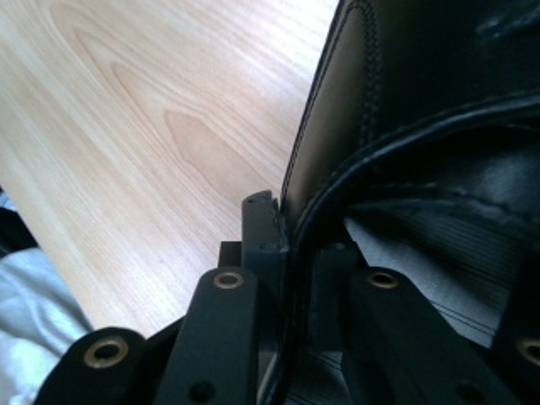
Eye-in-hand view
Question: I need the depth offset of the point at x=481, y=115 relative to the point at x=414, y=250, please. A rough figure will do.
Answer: -89 mm

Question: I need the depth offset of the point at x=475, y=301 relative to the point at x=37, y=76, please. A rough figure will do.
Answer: -128 mm

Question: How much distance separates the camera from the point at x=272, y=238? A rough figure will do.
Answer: 85 mm

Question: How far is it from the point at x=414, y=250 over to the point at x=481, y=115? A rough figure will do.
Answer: 98 mm

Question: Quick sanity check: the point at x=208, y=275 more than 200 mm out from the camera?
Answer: No

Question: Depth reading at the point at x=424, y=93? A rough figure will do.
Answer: 69 mm

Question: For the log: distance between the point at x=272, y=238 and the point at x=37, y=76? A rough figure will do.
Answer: 266 mm

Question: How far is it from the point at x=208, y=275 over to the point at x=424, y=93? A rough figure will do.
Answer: 55 mm

